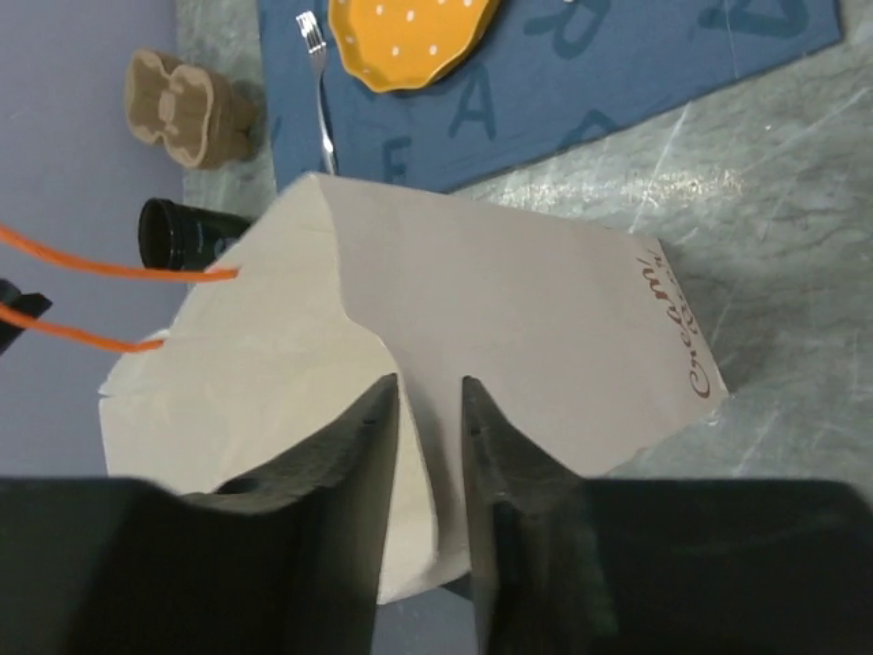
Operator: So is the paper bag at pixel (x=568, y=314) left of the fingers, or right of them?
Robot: right
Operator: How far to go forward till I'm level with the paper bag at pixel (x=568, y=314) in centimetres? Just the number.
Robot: 6.5
